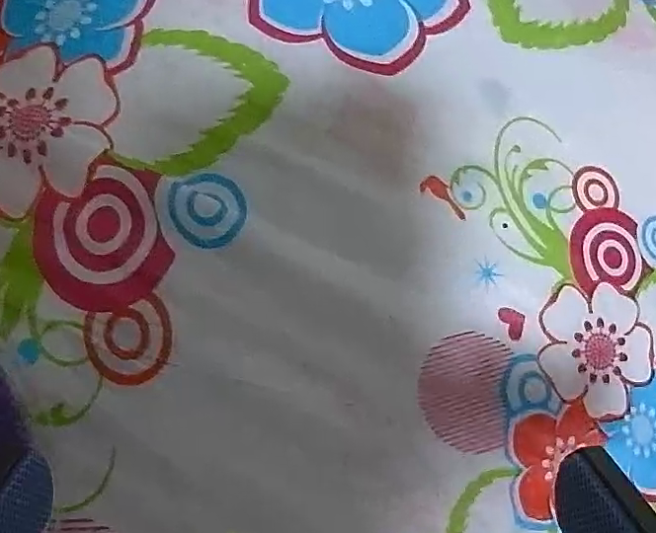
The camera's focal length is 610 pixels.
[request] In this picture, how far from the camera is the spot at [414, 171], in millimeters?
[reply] I'd estimate 194 mm.
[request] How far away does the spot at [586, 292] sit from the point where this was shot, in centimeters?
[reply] Maybe 18.3 cm.
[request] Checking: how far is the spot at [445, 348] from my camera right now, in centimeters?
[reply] Its depth is about 18.0 cm.
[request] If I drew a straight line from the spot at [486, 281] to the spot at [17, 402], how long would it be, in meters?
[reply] ~0.155 m
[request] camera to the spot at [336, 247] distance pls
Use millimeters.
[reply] 188 mm or so.
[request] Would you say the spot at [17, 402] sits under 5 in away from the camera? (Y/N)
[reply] N
